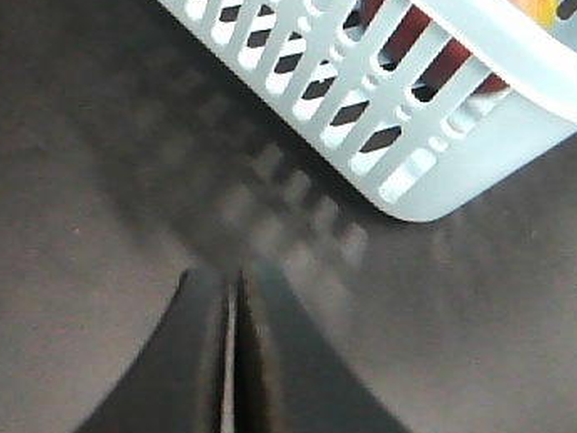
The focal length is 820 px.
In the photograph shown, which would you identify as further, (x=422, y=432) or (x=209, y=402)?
(x=422, y=432)

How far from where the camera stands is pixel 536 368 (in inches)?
14.36

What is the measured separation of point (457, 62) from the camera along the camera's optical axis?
31.8cm

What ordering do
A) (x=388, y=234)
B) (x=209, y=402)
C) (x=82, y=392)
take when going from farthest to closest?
(x=388, y=234), (x=82, y=392), (x=209, y=402)

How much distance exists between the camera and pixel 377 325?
35.1 centimetres

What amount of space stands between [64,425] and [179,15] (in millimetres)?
187

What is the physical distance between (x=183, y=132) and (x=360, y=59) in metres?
0.094

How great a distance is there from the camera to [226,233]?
350 mm

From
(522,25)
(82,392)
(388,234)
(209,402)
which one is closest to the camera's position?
(209,402)

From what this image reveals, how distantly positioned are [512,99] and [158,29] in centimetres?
18.3

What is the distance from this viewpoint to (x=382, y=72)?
0.316 metres

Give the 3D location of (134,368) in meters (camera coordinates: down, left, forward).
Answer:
(0.016, 0.016, 0.088)

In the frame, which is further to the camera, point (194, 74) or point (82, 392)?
point (194, 74)

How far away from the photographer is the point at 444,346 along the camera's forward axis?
356mm

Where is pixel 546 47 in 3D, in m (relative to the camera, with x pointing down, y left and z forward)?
(-0.049, -0.075, 0.245)

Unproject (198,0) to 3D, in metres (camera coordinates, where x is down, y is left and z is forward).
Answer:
(-0.100, 0.042, 0.376)

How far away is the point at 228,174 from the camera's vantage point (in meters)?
0.364

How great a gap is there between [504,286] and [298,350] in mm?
300

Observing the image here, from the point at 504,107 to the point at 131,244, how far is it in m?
0.153

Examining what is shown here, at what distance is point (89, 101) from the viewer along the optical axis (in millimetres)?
359

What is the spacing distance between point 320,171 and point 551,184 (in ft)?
0.383

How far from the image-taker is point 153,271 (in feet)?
1.091
